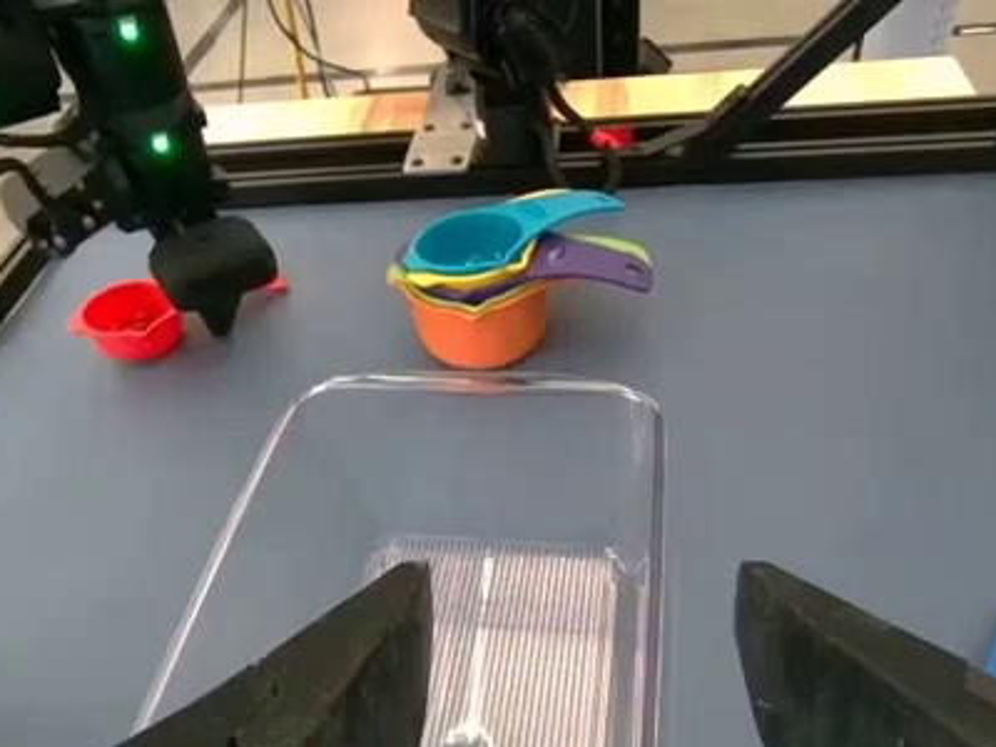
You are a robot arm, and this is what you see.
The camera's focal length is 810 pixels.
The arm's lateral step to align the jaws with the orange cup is 2.9cm left.
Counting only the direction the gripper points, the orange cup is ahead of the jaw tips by 34.6cm.
